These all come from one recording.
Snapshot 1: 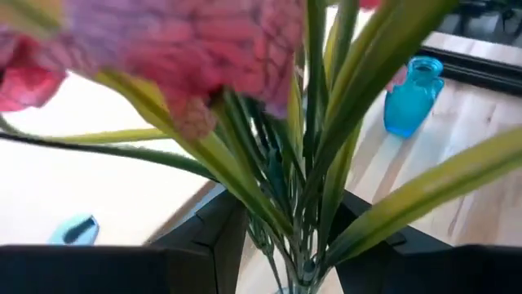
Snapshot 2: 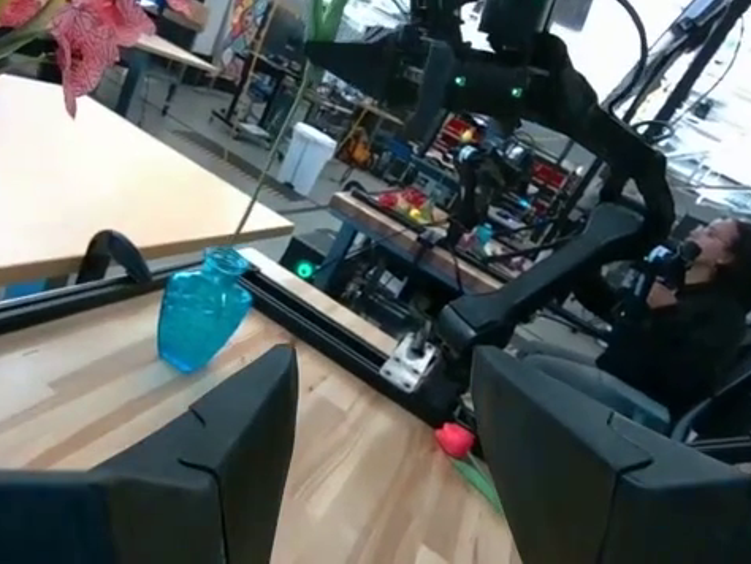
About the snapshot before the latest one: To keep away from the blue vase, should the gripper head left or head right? Left.
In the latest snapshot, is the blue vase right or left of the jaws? Left.
